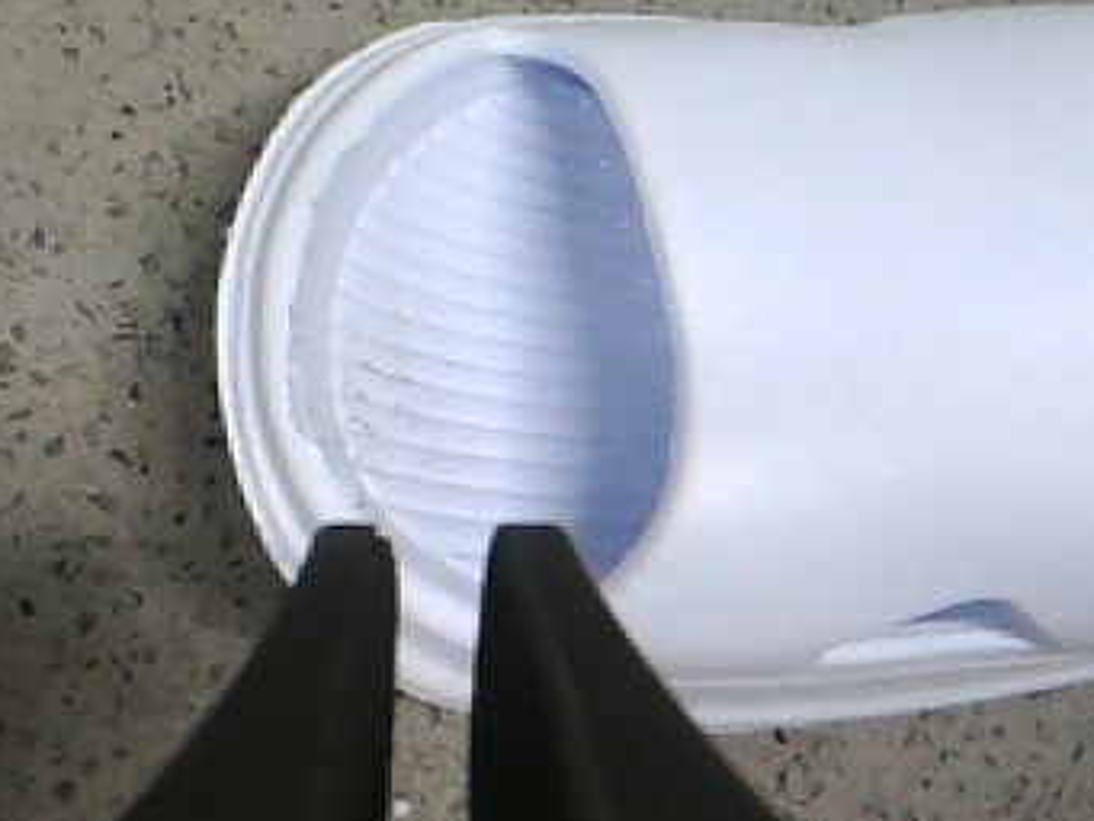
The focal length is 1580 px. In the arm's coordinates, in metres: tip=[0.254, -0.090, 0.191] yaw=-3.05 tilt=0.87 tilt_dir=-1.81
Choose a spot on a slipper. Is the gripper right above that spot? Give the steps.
Slipper: at (928, 373)
Where the gripper would land: (168, 755)
Error right in the image ≈ 0.072 m
Error up in the image ≈ 0.041 m
Image right, in the arm's axes = (cos(yaw), sin(yaw)) = (cos(-3.05), sin(-3.05)) = (-0.996, -0.091)
Image up, in the arm's axes = (-sin(yaw), cos(yaw)) = (0.091, -0.996)
Move = error right * image right + error up * image up = 0.072 * (-0.996, -0.091) + 0.041 * (0.091, -0.996) = (-0.068, -0.047) m
New position = tip + move = (0.254, -0.090) + (-0.068, -0.047) = (0.186, -0.137) m
Length of the move = sqrt((-0.068)^2 + (-0.047)^2) = 0.083 m
Lined up (within 0.02 m)? 0.083 >= 0.02, so no
